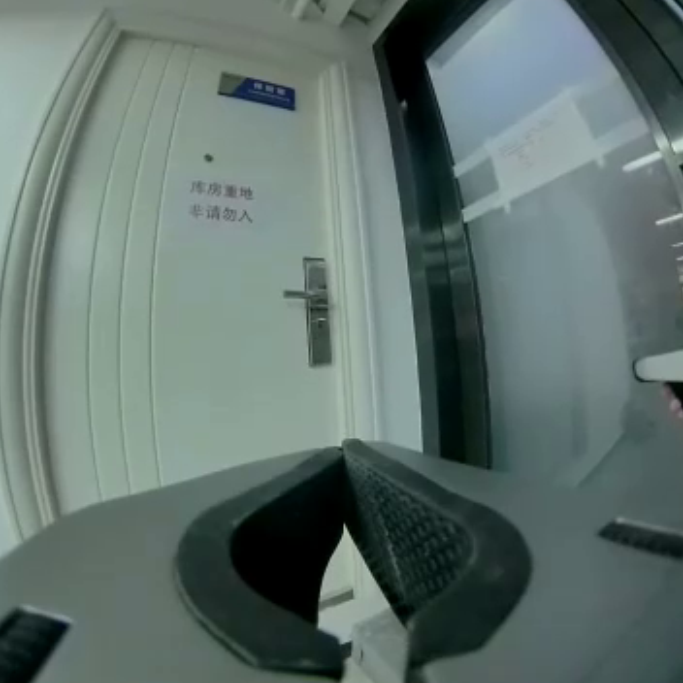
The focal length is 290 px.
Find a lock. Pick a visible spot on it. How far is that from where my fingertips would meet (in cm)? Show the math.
Where the fingertips would meet: at (359, 440), depth ≈ 11.0 cm
Lock: at (315, 311), depth ≈ 88.2 cm
Ahead = object depth - fingertip depth = 88.2 - 11.0 = 77.2 cm
Right of the fingertips ≈ -8.2 cm
Down from the fingertips ≈ -3.8 cm
Total distance = √(ahead² + right² + down²) = √(77.2² + (-8.2)² + (-3.8)²) = 77.7 cm
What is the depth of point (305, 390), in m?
0.825
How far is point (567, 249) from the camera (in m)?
0.694
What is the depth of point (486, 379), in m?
0.919
